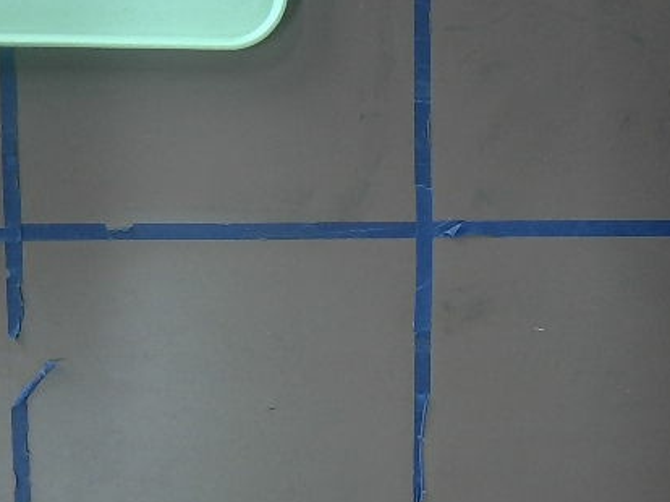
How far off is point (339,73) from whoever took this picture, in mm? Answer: The camera is 449 mm from point (339,73).
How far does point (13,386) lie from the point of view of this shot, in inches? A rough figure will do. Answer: It's 18 in away.
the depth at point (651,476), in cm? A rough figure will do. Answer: The depth is 46 cm.
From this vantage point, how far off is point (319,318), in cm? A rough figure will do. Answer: 46 cm.
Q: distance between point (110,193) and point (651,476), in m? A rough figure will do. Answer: Roughly 0.37 m in a straight line.
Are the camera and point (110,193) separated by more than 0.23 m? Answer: Yes
